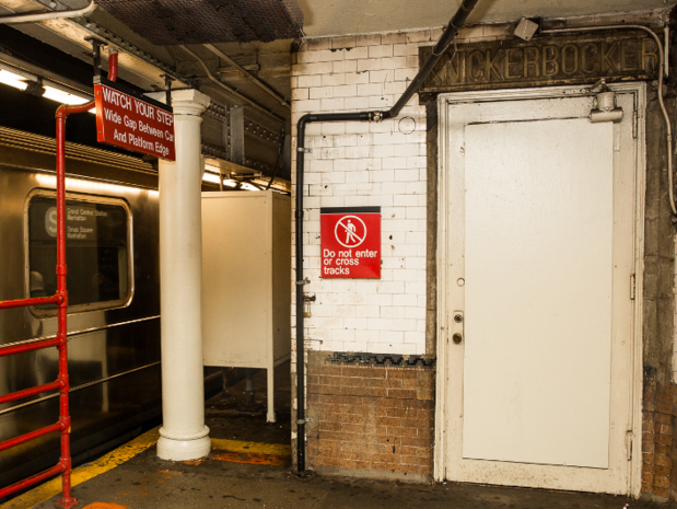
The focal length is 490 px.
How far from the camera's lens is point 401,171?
368 cm

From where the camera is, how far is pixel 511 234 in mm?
3517

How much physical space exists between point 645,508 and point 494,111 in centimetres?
296

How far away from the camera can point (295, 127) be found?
3.84m

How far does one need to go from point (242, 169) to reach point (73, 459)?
10.8 feet

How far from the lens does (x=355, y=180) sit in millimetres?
3759

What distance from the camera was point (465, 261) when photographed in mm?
3588

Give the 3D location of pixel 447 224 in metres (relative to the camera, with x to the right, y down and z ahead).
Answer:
(0.82, -0.22, 3.61)

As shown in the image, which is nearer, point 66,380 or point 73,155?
point 66,380

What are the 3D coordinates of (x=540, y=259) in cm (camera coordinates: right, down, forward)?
(147, 4, 348)

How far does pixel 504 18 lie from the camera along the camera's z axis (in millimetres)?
3454

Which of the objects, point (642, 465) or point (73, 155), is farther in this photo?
point (73, 155)

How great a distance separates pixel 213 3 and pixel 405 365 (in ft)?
8.77

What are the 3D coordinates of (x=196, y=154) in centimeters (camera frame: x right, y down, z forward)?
(-122, -86, 424)

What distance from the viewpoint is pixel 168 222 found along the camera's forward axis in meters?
4.15

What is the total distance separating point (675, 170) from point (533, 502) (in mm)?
2498

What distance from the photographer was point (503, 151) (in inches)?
139

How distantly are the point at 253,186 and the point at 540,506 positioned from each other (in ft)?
19.0

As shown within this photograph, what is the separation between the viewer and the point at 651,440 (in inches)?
130

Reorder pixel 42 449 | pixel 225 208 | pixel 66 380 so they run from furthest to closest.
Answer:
pixel 225 208 > pixel 42 449 > pixel 66 380

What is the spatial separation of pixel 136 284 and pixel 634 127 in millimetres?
4767

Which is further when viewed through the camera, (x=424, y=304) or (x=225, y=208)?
(x=225, y=208)

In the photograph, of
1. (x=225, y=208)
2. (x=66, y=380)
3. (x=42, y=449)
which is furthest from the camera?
(x=225, y=208)
